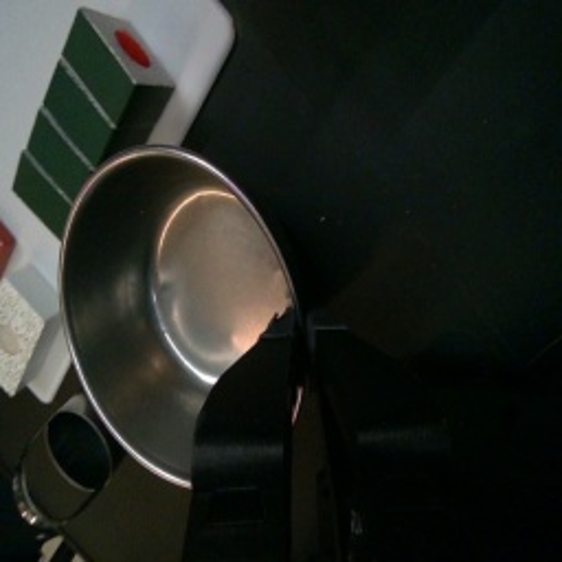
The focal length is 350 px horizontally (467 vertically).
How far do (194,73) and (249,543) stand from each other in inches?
6.88

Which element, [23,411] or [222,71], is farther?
[23,411]

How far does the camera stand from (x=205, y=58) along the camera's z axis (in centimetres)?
18.1

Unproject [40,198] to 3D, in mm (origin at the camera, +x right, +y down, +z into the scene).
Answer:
(-129, -32, 181)

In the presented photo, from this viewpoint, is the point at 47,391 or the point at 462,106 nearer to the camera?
the point at 462,106

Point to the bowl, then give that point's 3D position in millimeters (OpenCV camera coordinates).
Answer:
[165,297], at (-61, 7, 179)

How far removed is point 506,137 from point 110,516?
36.2 cm

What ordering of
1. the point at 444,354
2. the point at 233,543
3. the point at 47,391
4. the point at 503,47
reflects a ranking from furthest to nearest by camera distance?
the point at 47,391, the point at 444,354, the point at 503,47, the point at 233,543

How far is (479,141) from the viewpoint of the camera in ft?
0.546

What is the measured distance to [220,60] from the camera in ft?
0.594

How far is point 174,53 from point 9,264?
6.81 inches

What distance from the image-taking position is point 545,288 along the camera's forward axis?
0.176 m

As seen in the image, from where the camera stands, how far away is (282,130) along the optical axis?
186mm

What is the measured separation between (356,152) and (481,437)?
0.144 meters

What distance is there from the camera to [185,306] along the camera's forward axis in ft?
0.586

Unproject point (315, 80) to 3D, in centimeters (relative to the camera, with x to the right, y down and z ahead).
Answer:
(1.7, -7.7, 17.6)

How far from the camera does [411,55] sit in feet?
0.539

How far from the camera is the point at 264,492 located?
0.230ft
